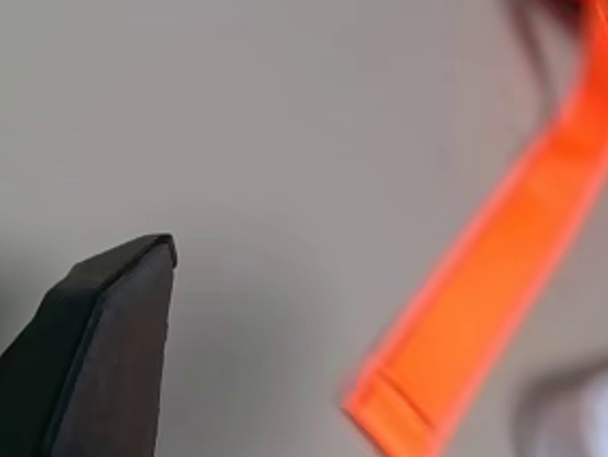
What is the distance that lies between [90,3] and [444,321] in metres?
0.123

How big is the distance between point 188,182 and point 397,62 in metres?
0.094

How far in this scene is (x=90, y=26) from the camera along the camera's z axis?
0.639 feet

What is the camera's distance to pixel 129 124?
0.630ft

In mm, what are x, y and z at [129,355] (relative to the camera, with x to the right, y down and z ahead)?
(-21, 15, 104)

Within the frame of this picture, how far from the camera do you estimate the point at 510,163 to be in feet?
0.921

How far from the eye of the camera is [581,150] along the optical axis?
0.993 feet

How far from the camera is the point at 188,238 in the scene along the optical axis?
7.55 inches

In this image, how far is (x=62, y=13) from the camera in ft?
0.627

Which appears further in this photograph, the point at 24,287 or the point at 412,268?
the point at 412,268

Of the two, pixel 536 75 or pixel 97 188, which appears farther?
pixel 536 75

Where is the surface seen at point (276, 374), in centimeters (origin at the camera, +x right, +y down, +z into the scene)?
(-0.6, 3.3, 19.3)

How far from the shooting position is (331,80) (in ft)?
0.783

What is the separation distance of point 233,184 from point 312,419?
0.058 m

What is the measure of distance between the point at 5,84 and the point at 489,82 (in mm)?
169

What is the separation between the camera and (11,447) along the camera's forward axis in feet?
0.256

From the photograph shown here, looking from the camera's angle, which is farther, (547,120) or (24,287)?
(547,120)

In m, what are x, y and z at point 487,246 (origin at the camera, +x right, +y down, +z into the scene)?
(0.057, 0.005, 0.257)

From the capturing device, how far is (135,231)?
18.4cm

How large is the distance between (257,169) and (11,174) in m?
0.061

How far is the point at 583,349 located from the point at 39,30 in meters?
0.189
